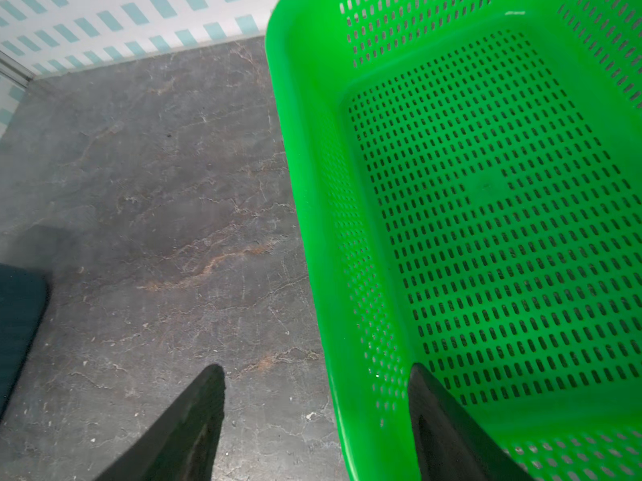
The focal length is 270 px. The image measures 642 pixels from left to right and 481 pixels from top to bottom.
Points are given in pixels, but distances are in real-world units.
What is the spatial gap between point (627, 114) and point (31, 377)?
2.072 feet

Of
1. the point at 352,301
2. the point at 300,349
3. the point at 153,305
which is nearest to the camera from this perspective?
the point at 352,301

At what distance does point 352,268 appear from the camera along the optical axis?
177mm

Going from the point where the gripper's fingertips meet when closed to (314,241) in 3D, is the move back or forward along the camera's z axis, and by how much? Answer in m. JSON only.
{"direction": "forward", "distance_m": 0.057}

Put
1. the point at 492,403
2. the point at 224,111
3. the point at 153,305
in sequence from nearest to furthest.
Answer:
the point at 492,403 < the point at 153,305 < the point at 224,111

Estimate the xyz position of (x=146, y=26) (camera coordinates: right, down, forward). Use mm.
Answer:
(-290, -333, 427)

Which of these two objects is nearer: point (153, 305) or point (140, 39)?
point (153, 305)

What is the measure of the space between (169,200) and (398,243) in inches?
10.97

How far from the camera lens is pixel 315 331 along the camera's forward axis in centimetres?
23.8

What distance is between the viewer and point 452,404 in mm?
75

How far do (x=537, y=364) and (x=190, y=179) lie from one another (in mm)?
371

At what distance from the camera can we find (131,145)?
0.384 metres

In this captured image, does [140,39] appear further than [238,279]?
Yes

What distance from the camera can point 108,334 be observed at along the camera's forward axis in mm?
306

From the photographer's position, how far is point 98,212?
368 millimetres

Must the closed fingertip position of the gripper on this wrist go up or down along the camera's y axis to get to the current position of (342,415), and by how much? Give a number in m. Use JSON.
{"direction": "down", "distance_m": 0.028}

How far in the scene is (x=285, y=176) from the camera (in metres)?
0.289

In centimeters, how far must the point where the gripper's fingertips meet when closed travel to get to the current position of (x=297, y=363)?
15.0

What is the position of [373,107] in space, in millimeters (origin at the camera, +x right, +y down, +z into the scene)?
(52, -126, 268)

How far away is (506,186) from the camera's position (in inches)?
8.44

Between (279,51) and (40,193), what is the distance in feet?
1.589

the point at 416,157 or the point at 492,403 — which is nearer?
the point at 492,403

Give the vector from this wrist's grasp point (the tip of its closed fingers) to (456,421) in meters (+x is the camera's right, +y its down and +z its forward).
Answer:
(0.037, -0.005, -0.027)

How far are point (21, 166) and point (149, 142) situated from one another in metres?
0.308

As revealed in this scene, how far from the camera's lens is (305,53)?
228 millimetres

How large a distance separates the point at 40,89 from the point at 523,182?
0.830m

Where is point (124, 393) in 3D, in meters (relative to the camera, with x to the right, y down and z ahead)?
(-0.203, 0.148, 0.279)
